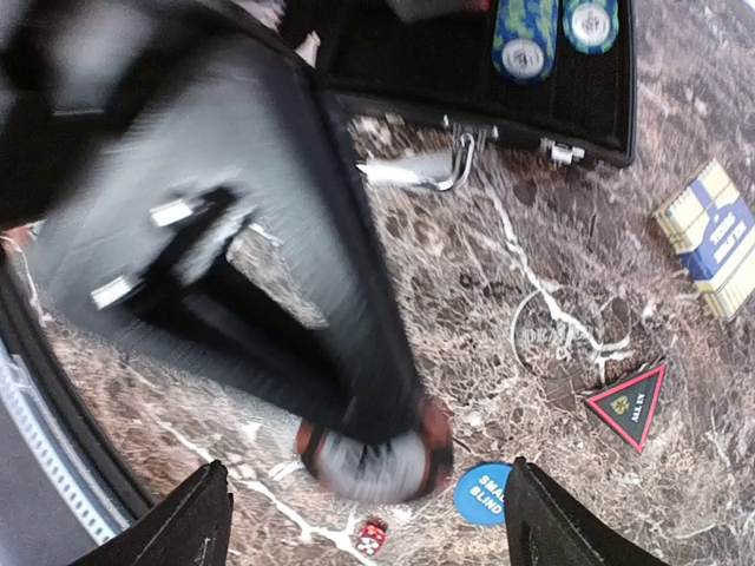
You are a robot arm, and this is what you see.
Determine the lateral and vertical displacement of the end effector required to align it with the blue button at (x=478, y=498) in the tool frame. right: 7.3 cm, down: 14.2 cm
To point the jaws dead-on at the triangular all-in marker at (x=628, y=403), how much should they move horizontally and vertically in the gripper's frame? right: 16.6 cm, down: 7.4 cm
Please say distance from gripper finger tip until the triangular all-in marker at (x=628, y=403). 20.7 cm
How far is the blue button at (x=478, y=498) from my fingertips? 18.3 cm
